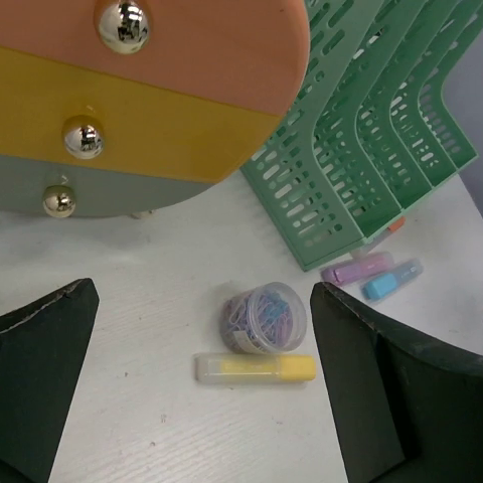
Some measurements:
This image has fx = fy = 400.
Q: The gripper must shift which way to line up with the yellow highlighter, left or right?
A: Right
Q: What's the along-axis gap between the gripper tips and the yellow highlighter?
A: 2.2 inches
